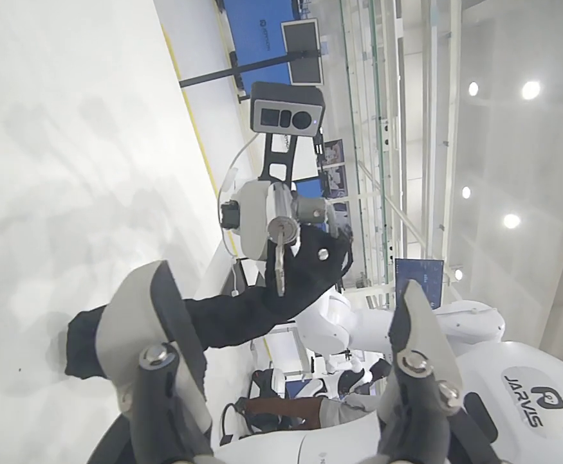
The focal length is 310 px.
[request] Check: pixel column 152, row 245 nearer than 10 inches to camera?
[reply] nope
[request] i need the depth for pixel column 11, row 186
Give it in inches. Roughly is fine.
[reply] Roughly 10 inches.
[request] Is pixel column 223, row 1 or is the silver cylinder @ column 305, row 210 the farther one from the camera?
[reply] Pixel column 223, row 1 is more distant.
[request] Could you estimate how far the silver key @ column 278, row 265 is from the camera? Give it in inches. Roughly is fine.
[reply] 8 inches, roughly.
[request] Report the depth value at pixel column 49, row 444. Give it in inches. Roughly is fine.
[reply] Close to 8 inches.
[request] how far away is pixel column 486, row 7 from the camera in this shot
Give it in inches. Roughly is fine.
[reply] 159 inches.
